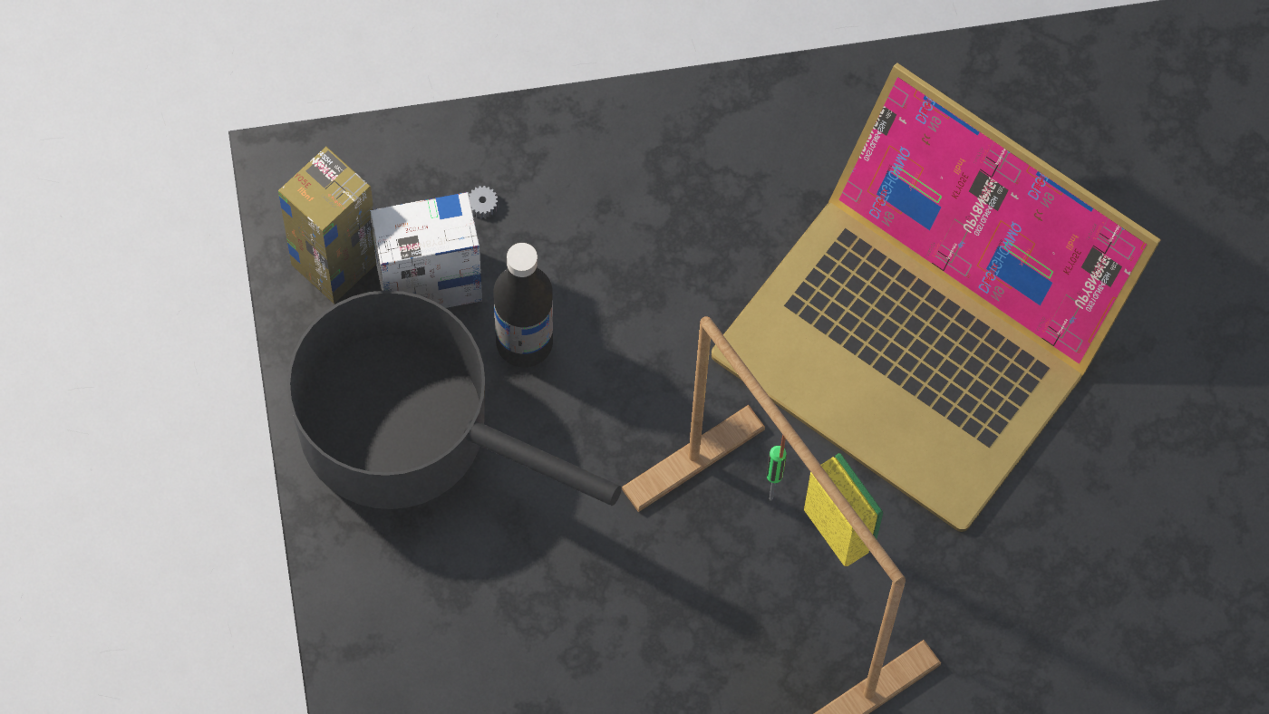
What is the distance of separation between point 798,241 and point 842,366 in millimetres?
148

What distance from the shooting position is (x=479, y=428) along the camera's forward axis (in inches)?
150.79

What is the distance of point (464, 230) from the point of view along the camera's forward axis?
3.867 m

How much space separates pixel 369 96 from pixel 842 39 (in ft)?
2.096

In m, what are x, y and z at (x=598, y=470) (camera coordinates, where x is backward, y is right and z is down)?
(-3.939, -0.037, 0.118)

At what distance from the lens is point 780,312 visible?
3.992m

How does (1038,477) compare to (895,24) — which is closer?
(1038,477)

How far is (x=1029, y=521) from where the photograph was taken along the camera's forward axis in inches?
154.58

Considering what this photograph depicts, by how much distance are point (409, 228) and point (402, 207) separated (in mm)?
24

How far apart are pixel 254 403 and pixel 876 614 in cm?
127.5

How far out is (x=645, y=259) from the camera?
4.024 metres

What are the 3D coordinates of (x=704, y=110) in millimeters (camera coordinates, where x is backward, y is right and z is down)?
(-4087, 75, -264)

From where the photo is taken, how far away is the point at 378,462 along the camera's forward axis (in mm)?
3934

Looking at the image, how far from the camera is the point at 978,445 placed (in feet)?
12.935

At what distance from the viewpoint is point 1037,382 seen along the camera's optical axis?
13.016 feet

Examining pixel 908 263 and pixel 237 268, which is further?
pixel 237 268
